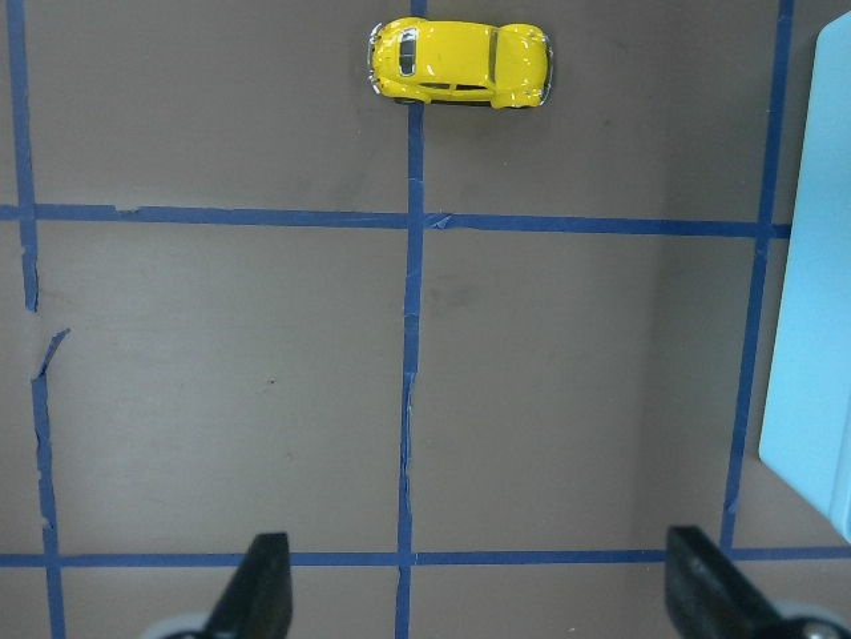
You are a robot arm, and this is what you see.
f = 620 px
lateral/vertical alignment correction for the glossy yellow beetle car left by 15 mm, up by 185 mm
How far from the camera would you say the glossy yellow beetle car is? 359 mm
